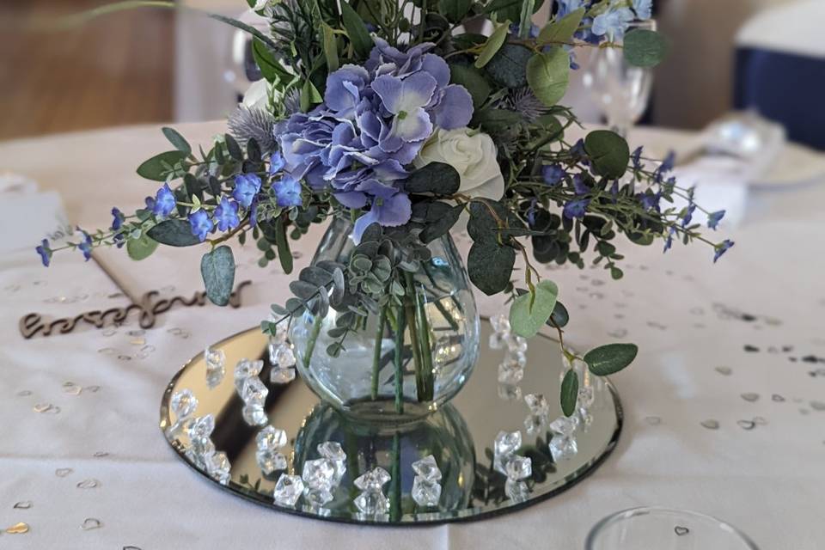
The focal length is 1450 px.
please estimate depth for the flower stem in vase at column 400, row 361
In inches, please. A rough figure will do. Answer in JSON.
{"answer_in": 40}
please estimate depth for the wooden script word sign at column 119, row 314
In inches, please. A rough figure will do. Answer in JSON.
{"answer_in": 50}
please estimate depth for the clear glass vase at column 393, row 340
In inches, please. A rough figure will do. Answer in JSON.
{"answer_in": 40}
please estimate depth for the white rose at column 467, row 161
In inches, please. A rough figure will do. Answer in JSON.
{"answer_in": 37}
please estimate depth for the spot at pixel column 541, row 176
In inches, please. A rough figure will do. Answer in JSON.
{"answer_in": 40}
please estimate depth for the spot at pixel column 774, row 259
In inches, please. A rough figure will do. Answer in JSON.
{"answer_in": 58}
The spot at pixel column 786, row 252: more than 100in from the lens or not? Answer in JSON.
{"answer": false}
